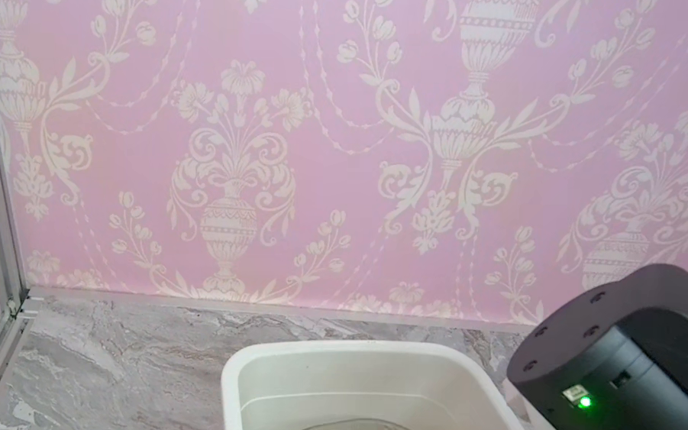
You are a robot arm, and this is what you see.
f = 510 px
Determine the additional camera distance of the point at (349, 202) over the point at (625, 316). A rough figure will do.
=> The difference in camera distance, the point at (349, 202) minus the point at (625, 316), is 53 cm.
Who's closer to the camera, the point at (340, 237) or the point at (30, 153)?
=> Of the point at (30, 153) and the point at (340, 237), the one nearer the lens is the point at (30, 153).
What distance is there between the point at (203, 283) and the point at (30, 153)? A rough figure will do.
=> The actual distance between the point at (203, 283) and the point at (30, 153) is close to 30 cm.
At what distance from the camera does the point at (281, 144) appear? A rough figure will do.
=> Along the camera's viewing axis, the point at (281, 144) is 68 cm out.
